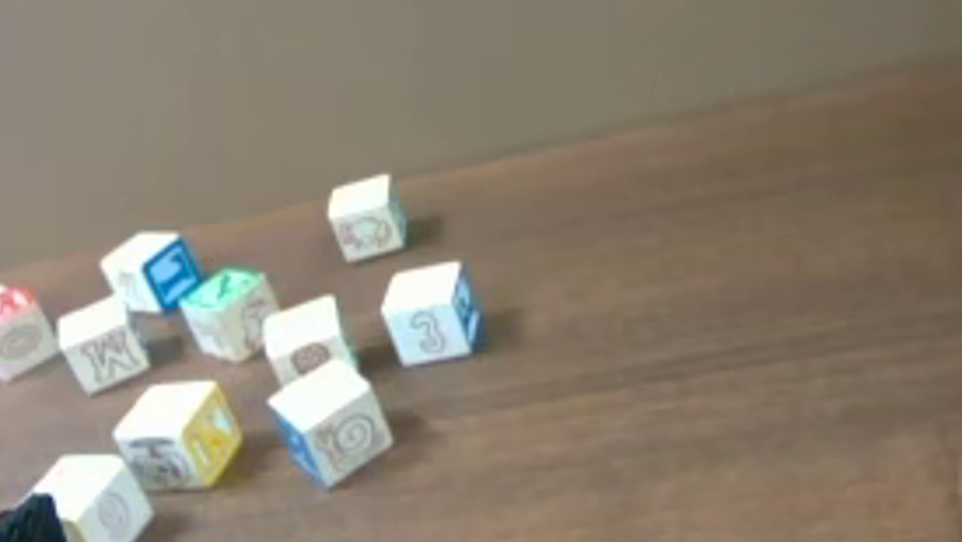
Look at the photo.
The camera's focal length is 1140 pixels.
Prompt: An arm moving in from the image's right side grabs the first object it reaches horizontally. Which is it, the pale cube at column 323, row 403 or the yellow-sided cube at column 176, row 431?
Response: The pale cube

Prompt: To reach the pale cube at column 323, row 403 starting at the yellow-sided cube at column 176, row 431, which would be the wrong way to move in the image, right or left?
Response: Left

